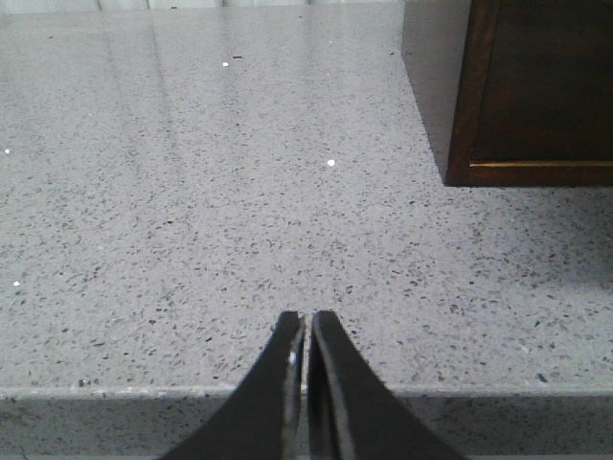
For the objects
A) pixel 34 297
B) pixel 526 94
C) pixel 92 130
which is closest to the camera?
pixel 34 297

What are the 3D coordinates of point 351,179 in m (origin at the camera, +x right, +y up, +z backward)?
(0.026, 0.018, -0.267)

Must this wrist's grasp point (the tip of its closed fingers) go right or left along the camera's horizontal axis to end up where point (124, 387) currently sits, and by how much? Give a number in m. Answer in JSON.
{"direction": "left", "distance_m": 0.062}

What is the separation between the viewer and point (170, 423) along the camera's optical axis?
0.16 metres

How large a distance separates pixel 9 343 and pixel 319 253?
0.417 ft

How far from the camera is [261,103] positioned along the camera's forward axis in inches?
14.40

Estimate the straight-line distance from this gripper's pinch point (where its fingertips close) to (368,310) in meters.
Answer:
0.07

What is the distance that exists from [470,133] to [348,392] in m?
0.19

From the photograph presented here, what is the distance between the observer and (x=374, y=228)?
229 mm

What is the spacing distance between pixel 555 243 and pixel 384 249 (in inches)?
2.98

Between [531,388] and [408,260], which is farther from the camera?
[408,260]

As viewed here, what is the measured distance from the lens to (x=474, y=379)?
0.16 metres

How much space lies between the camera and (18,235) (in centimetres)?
23.7

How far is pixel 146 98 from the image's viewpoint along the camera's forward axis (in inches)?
15.17

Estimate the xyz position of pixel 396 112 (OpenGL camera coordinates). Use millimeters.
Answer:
(64, 71, -342)

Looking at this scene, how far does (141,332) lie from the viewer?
18.2 centimetres

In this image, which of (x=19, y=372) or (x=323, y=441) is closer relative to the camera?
(x=323, y=441)

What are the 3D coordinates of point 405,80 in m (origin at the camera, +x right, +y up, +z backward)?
(0.082, 0.108, -0.394)

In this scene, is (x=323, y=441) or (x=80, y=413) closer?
(x=323, y=441)

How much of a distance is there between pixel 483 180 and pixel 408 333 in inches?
4.34

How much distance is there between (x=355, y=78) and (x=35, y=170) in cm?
25.3

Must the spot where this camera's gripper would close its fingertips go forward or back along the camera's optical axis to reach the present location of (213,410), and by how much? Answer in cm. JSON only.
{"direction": "forward", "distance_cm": 4.4}

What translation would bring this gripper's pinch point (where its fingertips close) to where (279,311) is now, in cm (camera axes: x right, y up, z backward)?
(-1.1, -0.7, -7.1)

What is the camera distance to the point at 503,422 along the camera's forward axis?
160 mm

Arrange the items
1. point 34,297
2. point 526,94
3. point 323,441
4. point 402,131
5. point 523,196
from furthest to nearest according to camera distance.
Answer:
point 402,131, point 523,196, point 526,94, point 34,297, point 323,441

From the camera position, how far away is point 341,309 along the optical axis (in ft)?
0.61

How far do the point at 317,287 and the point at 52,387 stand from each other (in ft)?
0.33
